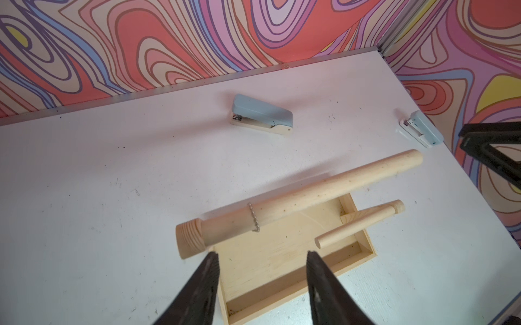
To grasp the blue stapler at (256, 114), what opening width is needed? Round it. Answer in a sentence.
The estimated width of the blue stapler at (256, 114) is 6 centimetres.
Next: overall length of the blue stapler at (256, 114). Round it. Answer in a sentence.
At full length, the blue stapler at (256, 114) measures close to 14 centimetres.
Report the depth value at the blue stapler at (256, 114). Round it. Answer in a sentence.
The range from the camera to the blue stapler at (256, 114) is 41 centimetres.
